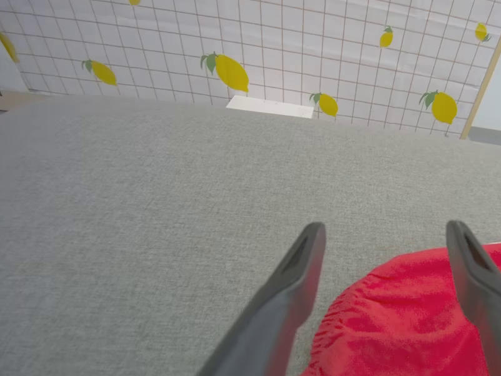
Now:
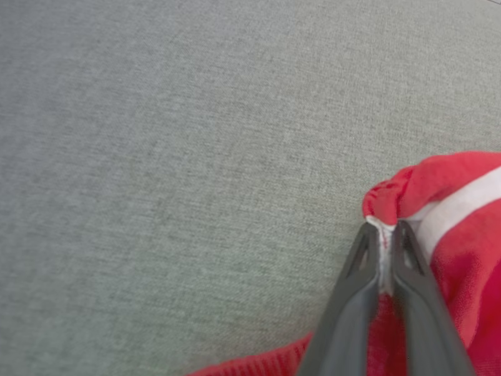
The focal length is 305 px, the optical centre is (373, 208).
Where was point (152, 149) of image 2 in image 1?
[134, 289]
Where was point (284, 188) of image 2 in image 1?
[225, 303]
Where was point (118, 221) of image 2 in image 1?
[111, 342]
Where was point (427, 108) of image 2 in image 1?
[329, 228]
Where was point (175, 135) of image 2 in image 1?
[150, 277]
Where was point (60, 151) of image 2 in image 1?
[70, 298]
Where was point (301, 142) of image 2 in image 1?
[238, 268]
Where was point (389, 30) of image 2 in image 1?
[304, 174]
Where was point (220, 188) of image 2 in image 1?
[181, 309]
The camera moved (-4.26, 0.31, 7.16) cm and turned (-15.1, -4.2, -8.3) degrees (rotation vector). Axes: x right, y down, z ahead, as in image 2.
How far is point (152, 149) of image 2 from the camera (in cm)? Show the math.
Match in image 1: (134, 289)
Lens distortion: too large to triangulate
Depth ≈ 11.9 cm
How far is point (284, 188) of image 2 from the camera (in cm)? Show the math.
Match in image 1: (225, 303)
Lens distortion: small
Without the rotation = (225, 303) rotated by (15.1, 4.2, 8.3) degrees = (251, 199)
Parallax in x = 251 - 284 = -33 px
Pixels from centre = 251 - 373 = -122 px
Depth = (focal length · move right - pixels from centre · move ahead) / parallax = (305 · (-4.26) - (-122) · 7.16) / (-33) = (-1299.3 - (-873.52)) / (-33) = -425.78 / (-33) = 12.9 cm
